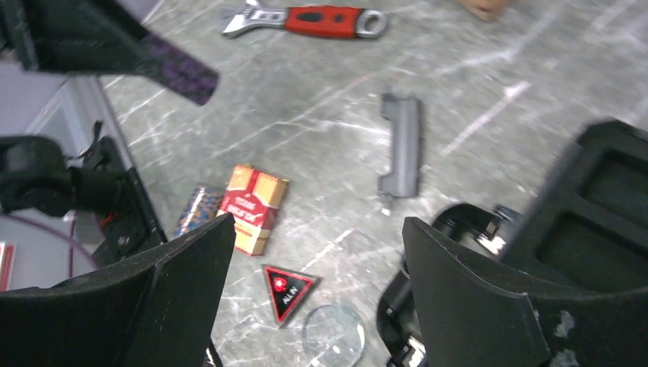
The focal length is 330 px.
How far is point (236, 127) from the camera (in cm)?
43.1
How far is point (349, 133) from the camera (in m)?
0.36
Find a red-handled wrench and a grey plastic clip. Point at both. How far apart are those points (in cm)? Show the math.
Red-handled wrench: at (327, 22), depth ≈ 38.5 cm
Grey plastic clip: at (399, 108), depth ≈ 33.9 cm
Difference in the image plane ≈ 13.3 cm
Depth difference = 38.5 - 33.9 = 4.6 cm
Total distance = √(difference in the image plane² + depth difference²) = √(13.3² + 4.6²) = 14.1 cm
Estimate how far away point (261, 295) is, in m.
0.37
